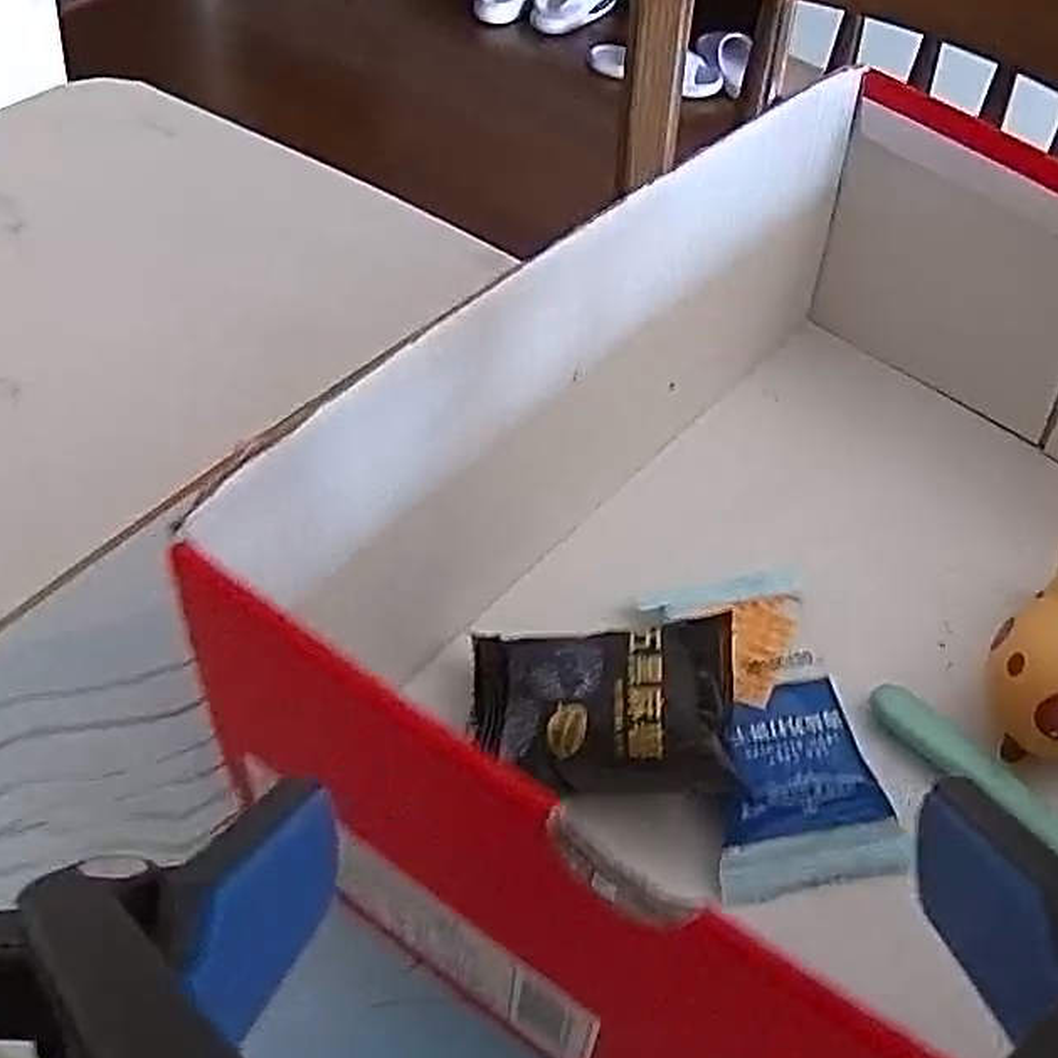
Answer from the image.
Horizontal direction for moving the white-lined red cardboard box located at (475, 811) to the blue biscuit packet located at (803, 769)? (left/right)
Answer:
right
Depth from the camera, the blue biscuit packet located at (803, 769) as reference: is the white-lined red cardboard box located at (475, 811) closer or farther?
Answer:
closer
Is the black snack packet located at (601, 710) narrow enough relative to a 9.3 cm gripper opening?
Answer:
yes
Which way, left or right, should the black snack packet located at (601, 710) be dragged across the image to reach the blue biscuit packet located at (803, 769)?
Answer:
right
